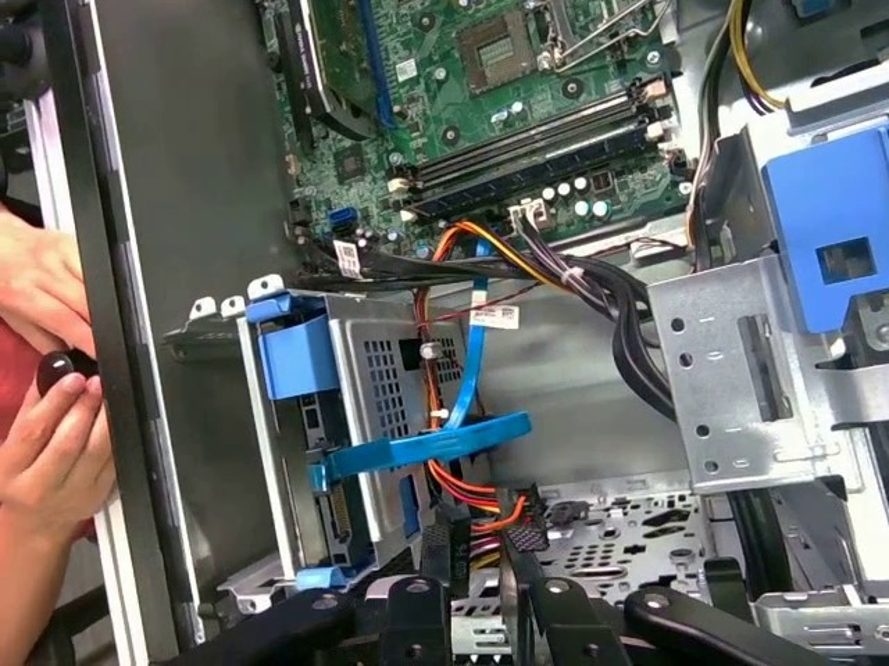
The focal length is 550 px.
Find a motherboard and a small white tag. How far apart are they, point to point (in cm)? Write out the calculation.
Motherboard: pixel (434, 114), depth: about 34.1 cm
Small white tag: pixel (347, 250), depth: about 28.1 cm
Gap across the image: about 10.4 cm
Depth gap = 34.1 - 28.1 = 6.0 cm
Distance = sqrt(gap across the image^2 + depth gap^2) = sqrt(10.4^2 + 6.0^2) = 12.0 cm
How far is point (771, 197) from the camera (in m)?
0.141
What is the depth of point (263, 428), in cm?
22.1
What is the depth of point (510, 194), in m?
0.316
